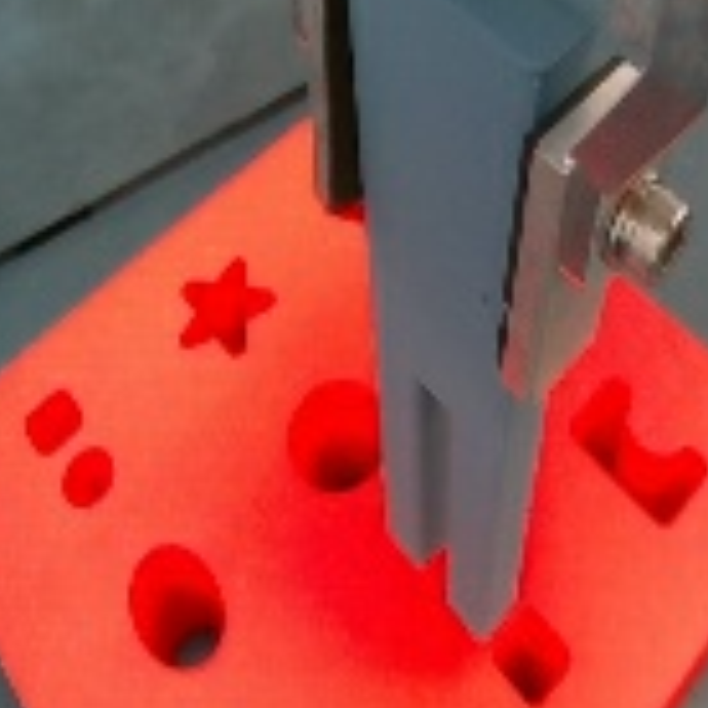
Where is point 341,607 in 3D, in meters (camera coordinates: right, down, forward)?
(-0.004, 0.060, 0.250)

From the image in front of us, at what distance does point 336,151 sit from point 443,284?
0.087 ft

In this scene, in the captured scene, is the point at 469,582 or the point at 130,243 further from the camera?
the point at 130,243

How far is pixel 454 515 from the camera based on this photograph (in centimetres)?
18.9

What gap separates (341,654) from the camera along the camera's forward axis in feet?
0.797

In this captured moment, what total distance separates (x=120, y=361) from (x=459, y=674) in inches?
6.08

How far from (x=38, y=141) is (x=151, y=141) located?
0.054m

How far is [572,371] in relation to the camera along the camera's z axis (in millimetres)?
284

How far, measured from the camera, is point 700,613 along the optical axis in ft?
0.777

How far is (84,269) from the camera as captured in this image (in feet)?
1.317

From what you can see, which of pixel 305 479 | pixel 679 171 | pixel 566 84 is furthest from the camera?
pixel 679 171

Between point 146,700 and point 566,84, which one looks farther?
point 146,700

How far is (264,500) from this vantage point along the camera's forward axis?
27.1cm

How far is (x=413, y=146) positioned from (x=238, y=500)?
0.525ft

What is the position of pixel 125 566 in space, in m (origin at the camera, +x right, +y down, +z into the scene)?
(-0.074, 0.053, 0.264)

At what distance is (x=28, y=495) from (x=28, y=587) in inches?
1.09

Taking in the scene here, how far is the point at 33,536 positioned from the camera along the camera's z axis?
27.4 cm

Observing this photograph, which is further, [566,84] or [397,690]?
[397,690]

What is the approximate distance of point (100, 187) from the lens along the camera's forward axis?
1.372ft

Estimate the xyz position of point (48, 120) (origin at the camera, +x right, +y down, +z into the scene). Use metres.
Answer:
(-0.150, -0.086, 0.409)

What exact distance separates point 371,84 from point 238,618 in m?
0.157

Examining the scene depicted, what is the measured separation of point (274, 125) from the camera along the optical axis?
17.27 inches

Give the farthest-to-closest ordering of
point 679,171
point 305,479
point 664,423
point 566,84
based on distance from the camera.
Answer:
point 679,171, point 305,479, point 664,423, point 566,84
